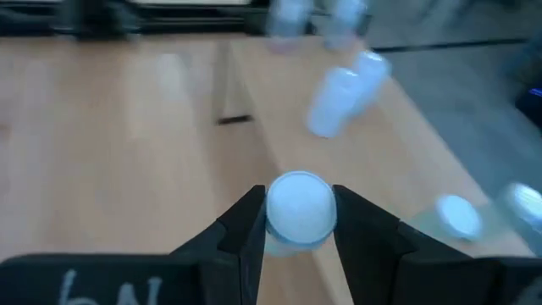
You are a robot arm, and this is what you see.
Prompt: For a loop over y counting down from height-1 in top-left-origin pixel coordinates, which is reached first, the bottle near (x=330, y=113) or the white cap near (x=301, y=207)?
Response: the white cap

Prompt: Which of the bottle near (x=330, y=113) or the white cap near (x=301, y=207) would a ball rolled straight from the camera at constant speed hit first, if aimed at each in turn?
Response: the white cap

Prompt: Sweeping your gaze down the frame from its upper edge, which would you notice first, the bottle near (x=330, y=113) or the white cap near (x=301, y=207)?
Response: the bottle

